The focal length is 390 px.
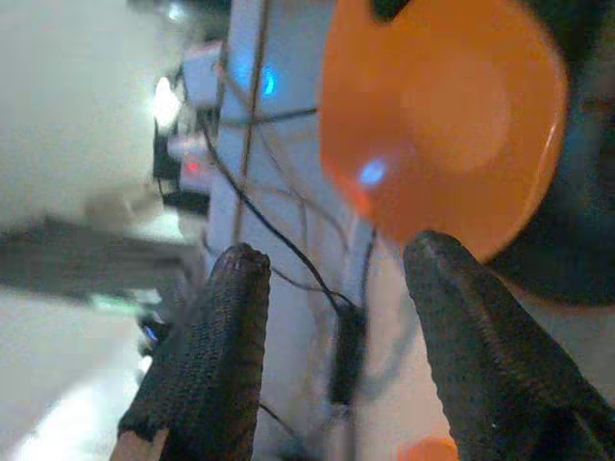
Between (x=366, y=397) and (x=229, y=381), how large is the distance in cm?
46.1

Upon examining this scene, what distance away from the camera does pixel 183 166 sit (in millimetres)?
556

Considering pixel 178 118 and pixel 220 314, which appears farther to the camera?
pixel 178 118

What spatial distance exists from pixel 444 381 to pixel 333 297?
488 mm

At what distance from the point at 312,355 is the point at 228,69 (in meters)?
0.427

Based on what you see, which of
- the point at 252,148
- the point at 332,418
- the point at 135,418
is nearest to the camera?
the point at 135,418

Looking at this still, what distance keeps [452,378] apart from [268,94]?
0.478m

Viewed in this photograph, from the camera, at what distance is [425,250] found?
0.093 meters

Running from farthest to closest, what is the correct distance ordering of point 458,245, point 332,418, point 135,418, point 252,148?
point 332,418
point 252,148
point 458,245
point 135,418

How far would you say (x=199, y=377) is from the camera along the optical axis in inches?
2.38

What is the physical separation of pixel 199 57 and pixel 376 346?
413 millimetres

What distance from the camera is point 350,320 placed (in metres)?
0.536

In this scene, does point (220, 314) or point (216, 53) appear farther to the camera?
point (216, 53)

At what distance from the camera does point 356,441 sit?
491 millimetres

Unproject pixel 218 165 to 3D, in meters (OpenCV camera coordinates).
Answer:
(-0.122, -0.089, 0.515)

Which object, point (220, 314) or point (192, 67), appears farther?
point (192, 67)

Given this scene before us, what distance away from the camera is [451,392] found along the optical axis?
2.97 inches

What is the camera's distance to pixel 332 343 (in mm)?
587

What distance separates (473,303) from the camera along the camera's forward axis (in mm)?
70

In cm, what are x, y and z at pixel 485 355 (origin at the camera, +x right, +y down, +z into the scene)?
(2.9, 2.0, 6.2)

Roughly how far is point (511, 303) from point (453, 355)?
0.015 m

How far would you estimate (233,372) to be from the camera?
64 millimetres

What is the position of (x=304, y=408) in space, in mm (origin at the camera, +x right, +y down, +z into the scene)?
(-10, 287, 624)
